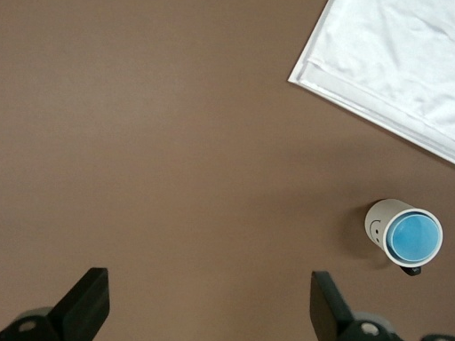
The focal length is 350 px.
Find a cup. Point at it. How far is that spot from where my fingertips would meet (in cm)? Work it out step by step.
Where the fingertips would meet: at (210, 287), depth ≈ 16.4 cm
Cup: at (405, 231), depth ≈ 53.3 cm
Forward = object depth - fingertip depth = 53.3 - 16.4 = 36.9 cm
Right of the fingertips ≈ 28.1 cm
Down from the fingertips ≈ 5.3 cm
Total distance = √(forward² + right² + down²) = √(36.9² + 28.1² + 5.3²) = 46.7 cm
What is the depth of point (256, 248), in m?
0.618
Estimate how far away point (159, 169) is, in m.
0.599
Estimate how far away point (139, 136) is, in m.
0.592
